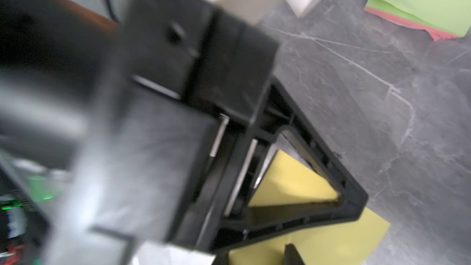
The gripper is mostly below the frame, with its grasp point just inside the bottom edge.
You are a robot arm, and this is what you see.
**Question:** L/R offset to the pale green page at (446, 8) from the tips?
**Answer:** Right by 14.8 centimetres

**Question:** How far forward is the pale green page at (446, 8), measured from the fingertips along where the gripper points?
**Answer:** 11.2 centimetres

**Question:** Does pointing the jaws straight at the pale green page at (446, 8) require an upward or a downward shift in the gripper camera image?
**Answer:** Up

